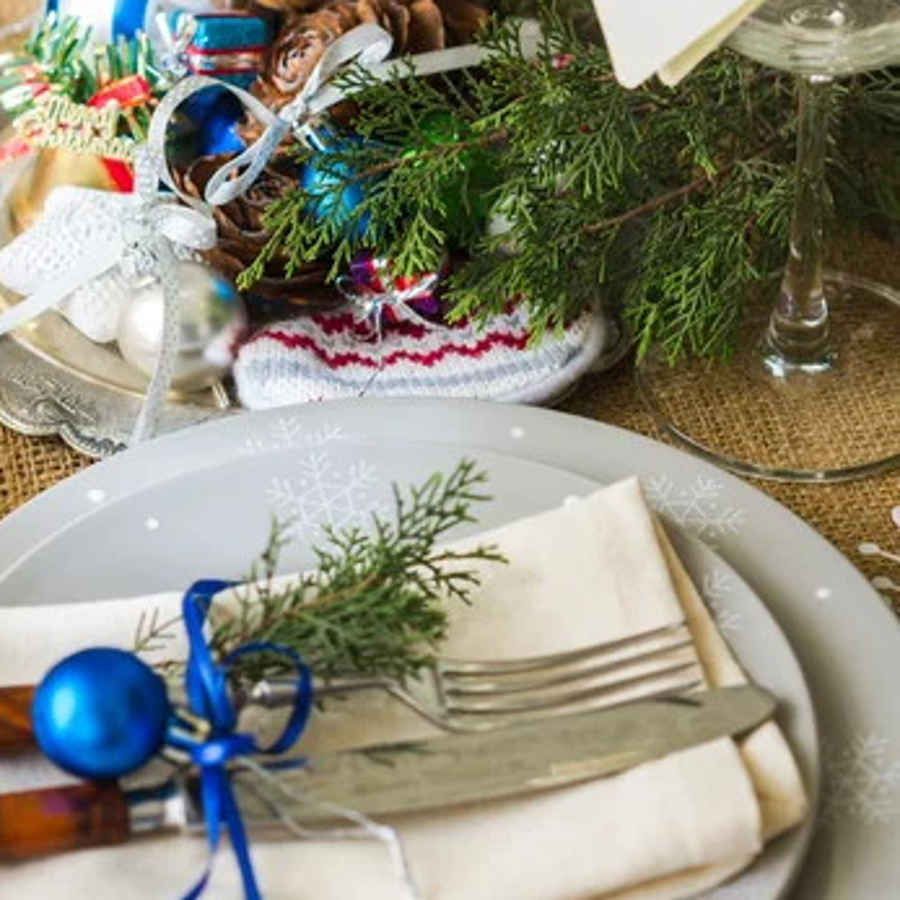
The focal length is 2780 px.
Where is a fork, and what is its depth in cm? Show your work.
Location: (522, 680)
Edge pixels: (242, 701), (698, 665)
Apparent size = √((698 − 242)² + (701 − 665)²) = 457 px
Real size ≈ 10.5 cm
Depth = focal length × real size / apparent size = 2780 × 10.5 / 457 = 63.9 cm
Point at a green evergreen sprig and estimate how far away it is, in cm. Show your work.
Location: (359, 587)
Edge pixels: (141, 652), (486, 499)
Apparent size = √((486 − 141)² + (652 − 499)²) = 377 px
Real size ≈ 8.8 cm
Depth = focal length × real size / apparent size = 2780 × 8.8 / 377 = 64.9 cm
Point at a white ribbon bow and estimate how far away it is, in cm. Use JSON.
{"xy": [175, 216], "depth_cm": 78.4}
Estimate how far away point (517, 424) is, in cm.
72.9
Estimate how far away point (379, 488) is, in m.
0.71
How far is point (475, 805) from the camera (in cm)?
61.7
